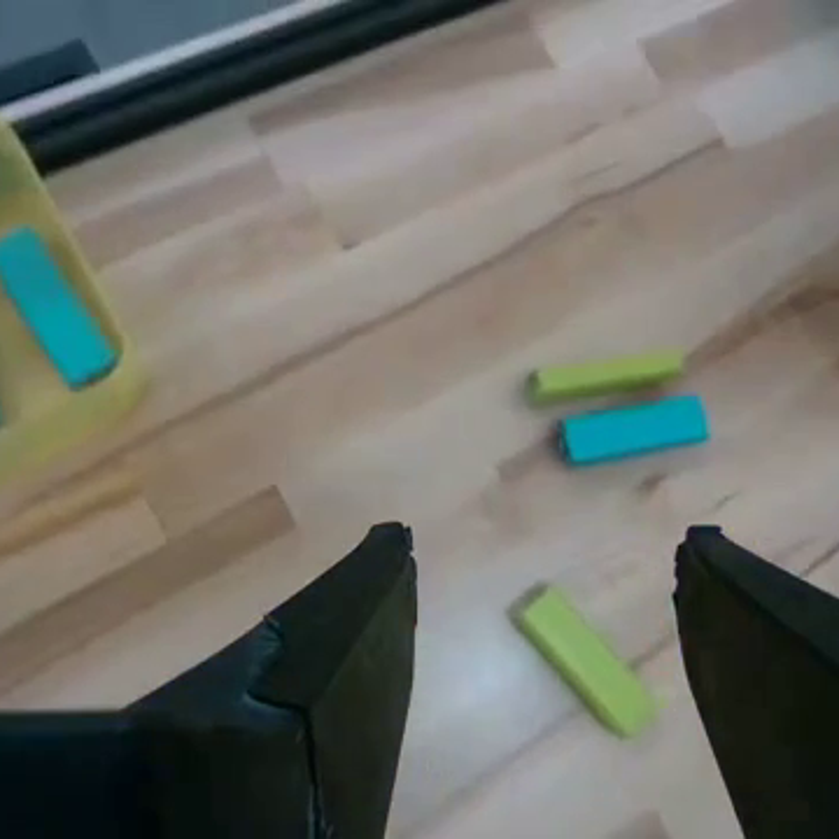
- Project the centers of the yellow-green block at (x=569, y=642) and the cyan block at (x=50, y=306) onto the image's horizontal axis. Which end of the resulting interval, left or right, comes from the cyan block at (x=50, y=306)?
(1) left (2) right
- (1)
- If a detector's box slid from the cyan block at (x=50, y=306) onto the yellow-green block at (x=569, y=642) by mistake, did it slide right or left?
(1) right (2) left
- (1)
